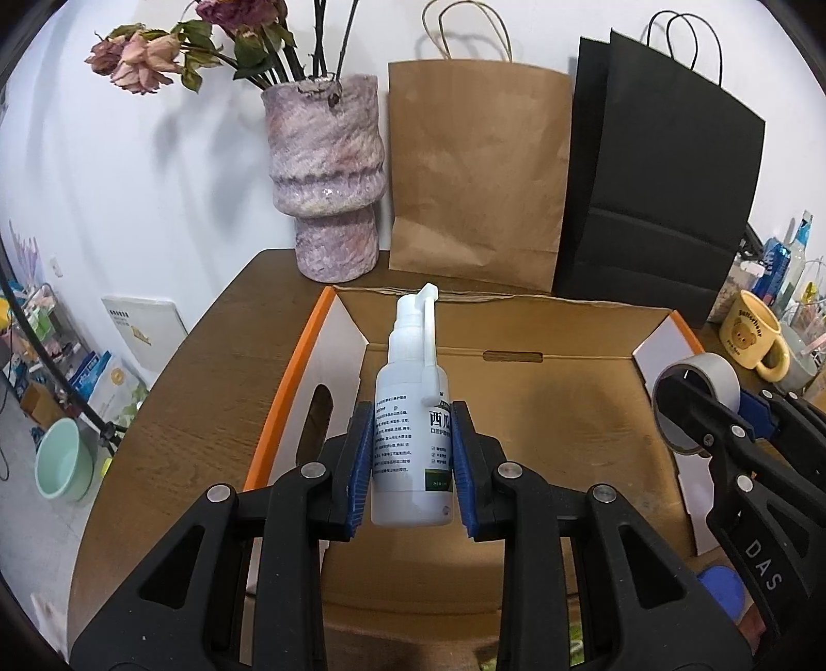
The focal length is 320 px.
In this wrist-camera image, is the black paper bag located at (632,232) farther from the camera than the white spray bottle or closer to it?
farther
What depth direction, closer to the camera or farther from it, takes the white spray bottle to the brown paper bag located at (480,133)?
farther
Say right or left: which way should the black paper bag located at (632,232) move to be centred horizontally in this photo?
left
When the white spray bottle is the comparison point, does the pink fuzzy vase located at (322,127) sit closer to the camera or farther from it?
farther
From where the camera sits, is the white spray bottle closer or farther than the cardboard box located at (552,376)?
closer
